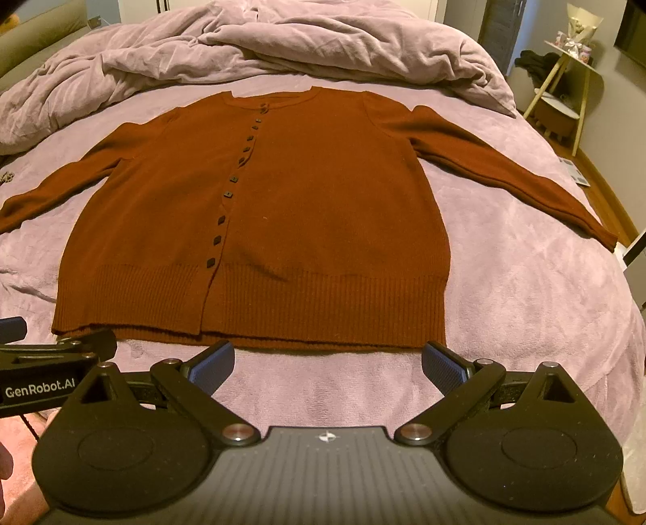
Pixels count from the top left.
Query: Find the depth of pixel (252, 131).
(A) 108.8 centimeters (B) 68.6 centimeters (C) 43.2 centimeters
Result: C
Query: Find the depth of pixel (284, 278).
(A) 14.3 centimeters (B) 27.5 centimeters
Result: B
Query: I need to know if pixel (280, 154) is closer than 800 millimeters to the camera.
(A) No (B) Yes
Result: B
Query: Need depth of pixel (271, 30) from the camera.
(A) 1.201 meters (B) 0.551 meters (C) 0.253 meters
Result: B
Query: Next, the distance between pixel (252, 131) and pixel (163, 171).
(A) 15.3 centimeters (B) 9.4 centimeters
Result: A
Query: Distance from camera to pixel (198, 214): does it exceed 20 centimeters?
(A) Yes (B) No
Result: A
